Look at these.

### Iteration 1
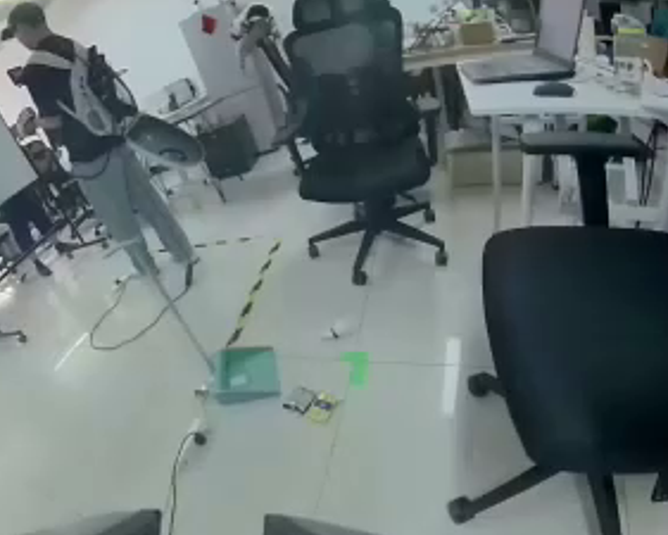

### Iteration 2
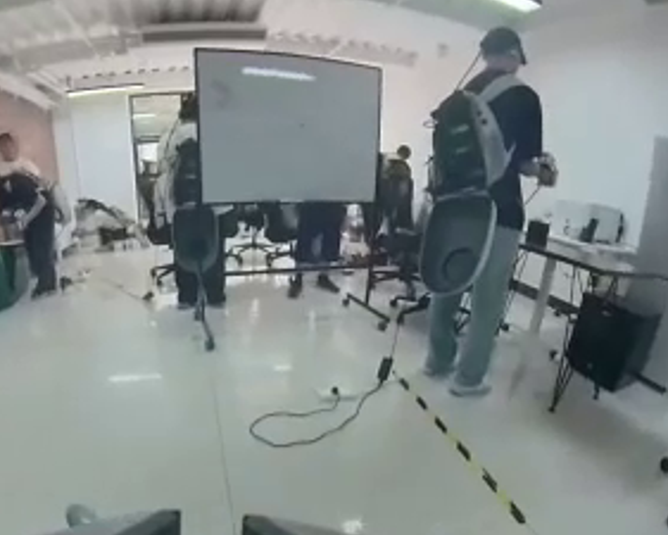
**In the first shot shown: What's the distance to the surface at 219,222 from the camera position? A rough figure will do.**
approximately 2593 mm

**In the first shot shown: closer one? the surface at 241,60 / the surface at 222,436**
the surface at 222,436

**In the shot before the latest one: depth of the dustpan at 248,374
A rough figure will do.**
approximately 1277 mm

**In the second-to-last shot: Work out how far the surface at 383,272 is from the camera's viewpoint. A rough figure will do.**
approximately 1680 mm

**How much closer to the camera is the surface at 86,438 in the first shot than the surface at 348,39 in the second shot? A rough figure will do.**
4061 mm

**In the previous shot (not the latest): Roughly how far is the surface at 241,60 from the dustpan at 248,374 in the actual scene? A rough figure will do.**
approximately 2174 mm

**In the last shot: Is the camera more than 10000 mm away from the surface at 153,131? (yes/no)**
no

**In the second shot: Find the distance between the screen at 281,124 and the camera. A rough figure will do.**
approximately 2215 mm

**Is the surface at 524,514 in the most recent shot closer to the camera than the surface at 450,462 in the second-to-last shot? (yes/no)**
no

